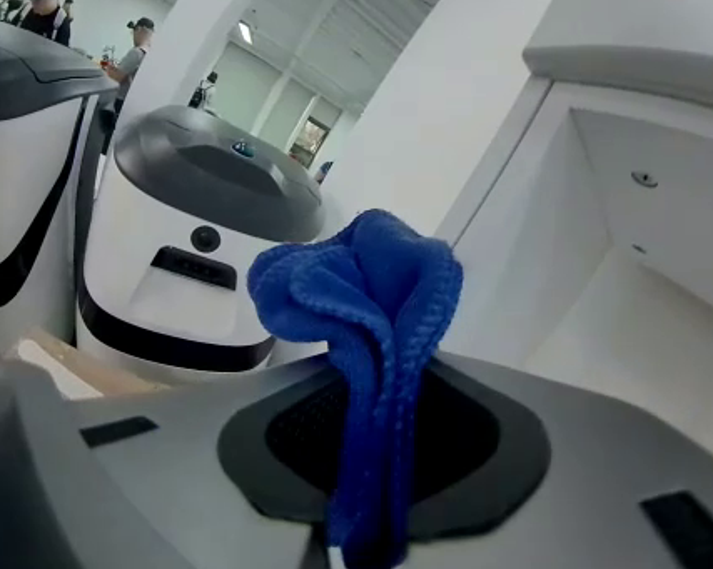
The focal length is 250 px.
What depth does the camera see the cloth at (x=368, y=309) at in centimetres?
9.7 centimetres
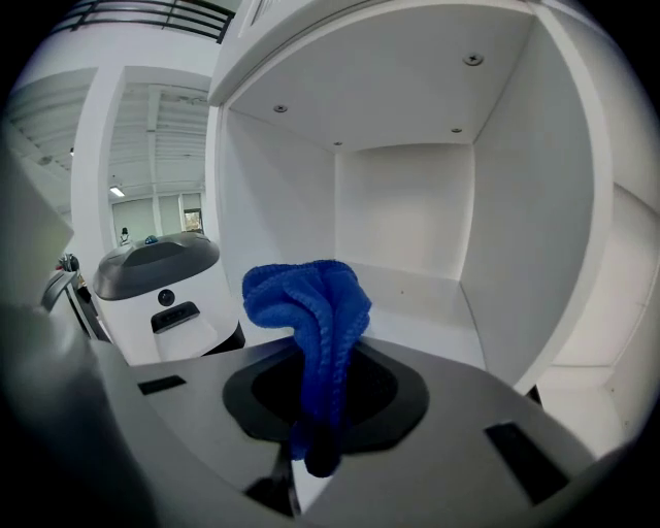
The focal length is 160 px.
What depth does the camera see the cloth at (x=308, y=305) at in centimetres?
9.2 centimetres
